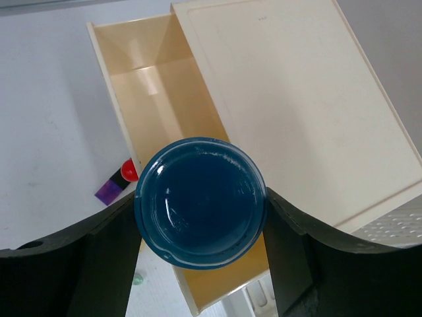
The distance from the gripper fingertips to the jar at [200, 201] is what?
19 mm
